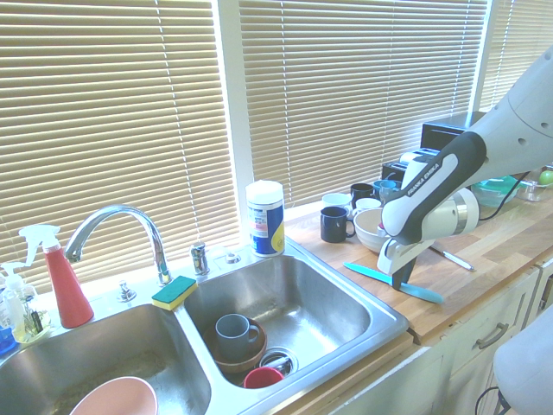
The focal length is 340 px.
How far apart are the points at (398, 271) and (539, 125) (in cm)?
47.5
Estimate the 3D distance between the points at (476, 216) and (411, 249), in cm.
18.7
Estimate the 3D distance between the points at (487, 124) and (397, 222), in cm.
21.3
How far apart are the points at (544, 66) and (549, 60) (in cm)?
0.7
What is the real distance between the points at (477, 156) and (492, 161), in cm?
2.1
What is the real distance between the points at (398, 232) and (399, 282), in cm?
27.4
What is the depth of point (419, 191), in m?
0.569
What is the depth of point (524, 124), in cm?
43.4
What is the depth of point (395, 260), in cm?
75.0
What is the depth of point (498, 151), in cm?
46.3
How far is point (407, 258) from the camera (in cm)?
78.8
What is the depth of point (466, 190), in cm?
64.3
